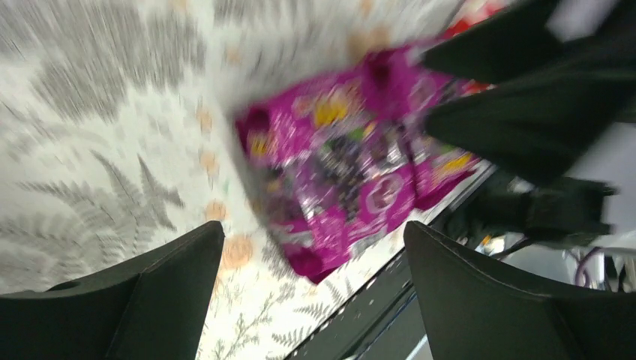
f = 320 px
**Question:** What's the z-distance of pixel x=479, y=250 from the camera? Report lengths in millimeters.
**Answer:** 487 mm.

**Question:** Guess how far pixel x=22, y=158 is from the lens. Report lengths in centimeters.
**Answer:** Roughly 19.8 cm from the viewpoint.

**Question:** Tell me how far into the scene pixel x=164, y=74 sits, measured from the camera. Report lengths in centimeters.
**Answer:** 24.6 cm or so.

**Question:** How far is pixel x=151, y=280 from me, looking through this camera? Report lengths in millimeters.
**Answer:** Close to 85 mm.

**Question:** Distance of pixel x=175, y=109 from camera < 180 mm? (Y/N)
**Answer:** N

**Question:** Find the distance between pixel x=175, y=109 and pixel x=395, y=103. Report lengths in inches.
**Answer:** That's roughly 7.8 in.

